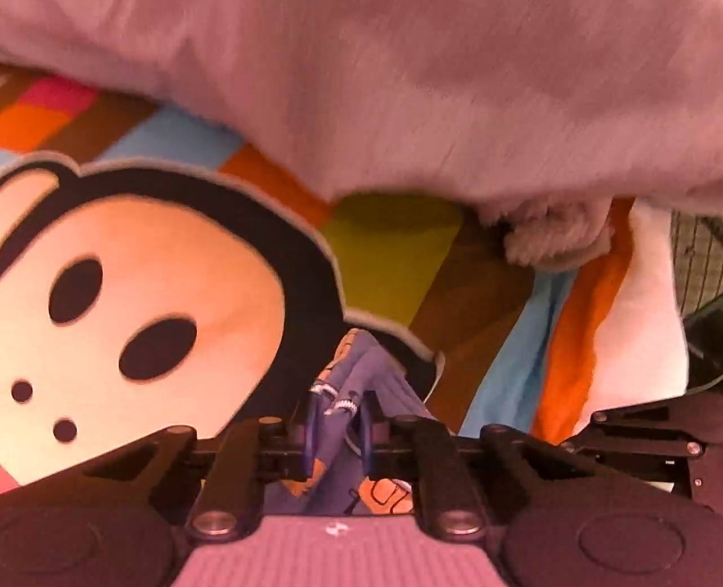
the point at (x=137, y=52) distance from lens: 17.2 cm
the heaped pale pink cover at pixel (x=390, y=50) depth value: 14.7 cm
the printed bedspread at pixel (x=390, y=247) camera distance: 26.5 cm
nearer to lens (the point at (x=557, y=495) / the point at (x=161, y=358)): The point at (x=557, y=495)
